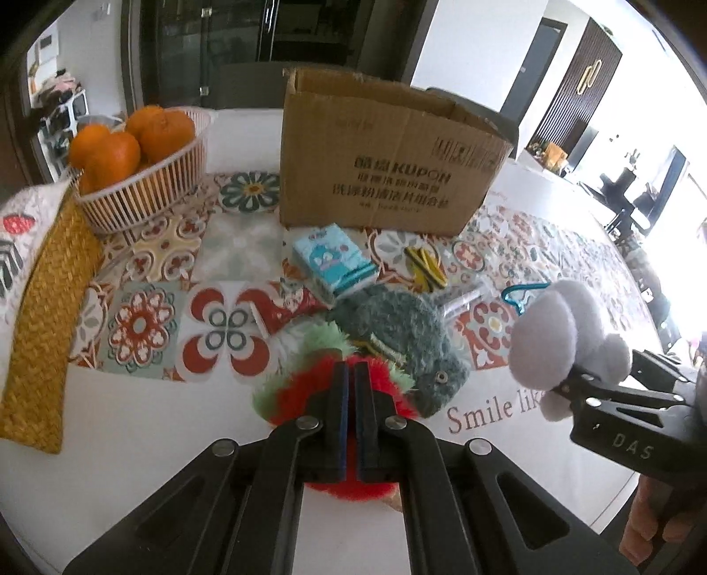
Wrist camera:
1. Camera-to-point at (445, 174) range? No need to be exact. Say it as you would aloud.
twenty-five centimetres
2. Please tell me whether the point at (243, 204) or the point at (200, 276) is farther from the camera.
the point at (243, 204)
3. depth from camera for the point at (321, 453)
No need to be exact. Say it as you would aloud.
seven centimetres
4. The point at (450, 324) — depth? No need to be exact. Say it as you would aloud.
twenty-seven centimetres
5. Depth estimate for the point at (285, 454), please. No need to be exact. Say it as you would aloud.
six centimetres
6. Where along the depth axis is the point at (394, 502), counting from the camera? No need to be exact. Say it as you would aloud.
fifteen centimetres
